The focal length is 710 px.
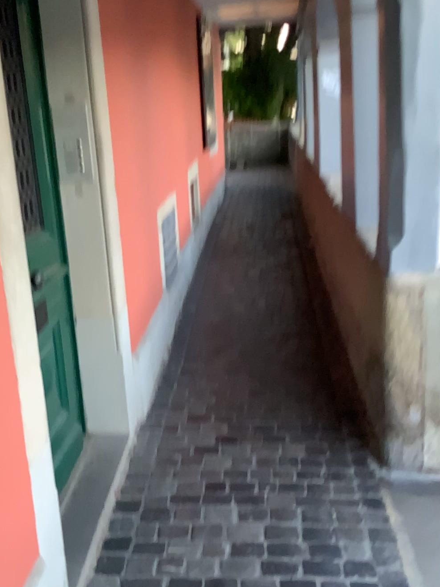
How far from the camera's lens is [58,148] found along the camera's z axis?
2.62 metres

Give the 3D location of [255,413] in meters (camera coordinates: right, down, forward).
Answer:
(0.16, 0.54, 3.22)

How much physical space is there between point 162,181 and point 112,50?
53.6 inches

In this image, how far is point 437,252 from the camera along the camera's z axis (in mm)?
2542

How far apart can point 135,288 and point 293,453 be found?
114 centimetres

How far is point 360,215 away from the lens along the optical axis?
129 inches

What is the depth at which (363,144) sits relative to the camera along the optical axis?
3261 millimetres

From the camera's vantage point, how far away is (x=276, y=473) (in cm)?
270

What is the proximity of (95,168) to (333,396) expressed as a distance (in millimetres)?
1566

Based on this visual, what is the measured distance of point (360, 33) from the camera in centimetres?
318

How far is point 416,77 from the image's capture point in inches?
91.6

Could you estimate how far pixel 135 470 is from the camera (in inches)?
108

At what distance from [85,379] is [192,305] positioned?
2128mm

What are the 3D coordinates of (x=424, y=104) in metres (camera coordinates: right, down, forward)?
(0.66, -0.61, 2.34)

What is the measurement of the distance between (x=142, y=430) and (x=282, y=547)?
40.5 inches

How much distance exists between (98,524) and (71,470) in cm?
27

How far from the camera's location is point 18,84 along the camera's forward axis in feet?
6.92

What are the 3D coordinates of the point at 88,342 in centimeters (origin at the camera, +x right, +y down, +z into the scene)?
(-51, 19, 274)

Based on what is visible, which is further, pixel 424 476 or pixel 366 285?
pixel 366 285
